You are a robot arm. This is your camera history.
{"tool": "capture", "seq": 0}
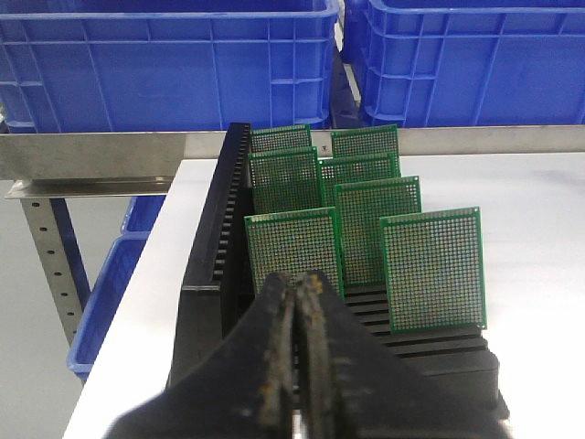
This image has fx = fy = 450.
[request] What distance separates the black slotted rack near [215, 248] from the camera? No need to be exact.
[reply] approx. 26 cm
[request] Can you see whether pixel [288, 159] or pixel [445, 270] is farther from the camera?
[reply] pixel [288, 159]
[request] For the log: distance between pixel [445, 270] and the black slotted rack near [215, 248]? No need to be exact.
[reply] approx. 14 cm
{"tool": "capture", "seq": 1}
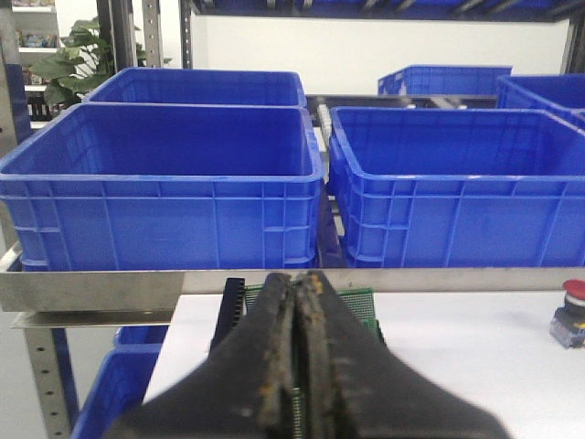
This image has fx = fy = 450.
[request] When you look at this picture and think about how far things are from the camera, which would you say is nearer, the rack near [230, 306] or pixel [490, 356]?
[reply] the rack near [230, 306]
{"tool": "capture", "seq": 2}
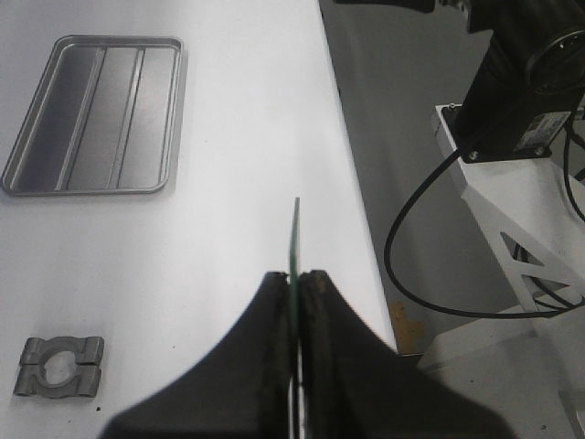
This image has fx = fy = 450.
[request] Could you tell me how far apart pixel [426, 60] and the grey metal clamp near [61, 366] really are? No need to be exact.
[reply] approx. 166 cm
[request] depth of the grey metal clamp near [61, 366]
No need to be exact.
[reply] approx. 31 cm
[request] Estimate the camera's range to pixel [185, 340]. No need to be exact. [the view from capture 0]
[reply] approx. 23 cm
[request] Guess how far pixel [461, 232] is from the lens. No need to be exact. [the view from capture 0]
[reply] approx. 27 cm
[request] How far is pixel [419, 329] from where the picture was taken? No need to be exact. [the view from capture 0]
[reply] approx. 29 cm
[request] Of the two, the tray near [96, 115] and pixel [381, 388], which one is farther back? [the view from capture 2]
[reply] the tray near [96, 115]
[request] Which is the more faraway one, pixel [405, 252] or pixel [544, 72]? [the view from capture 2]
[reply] pixel [405, 252]
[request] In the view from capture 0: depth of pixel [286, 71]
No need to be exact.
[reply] approx. 53 cm
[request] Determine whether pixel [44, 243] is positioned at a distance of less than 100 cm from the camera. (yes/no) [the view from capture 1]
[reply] yes
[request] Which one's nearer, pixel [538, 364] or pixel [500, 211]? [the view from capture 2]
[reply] pixel [500, 211]
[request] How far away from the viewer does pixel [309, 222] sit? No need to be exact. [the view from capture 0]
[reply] approx. 28 cm
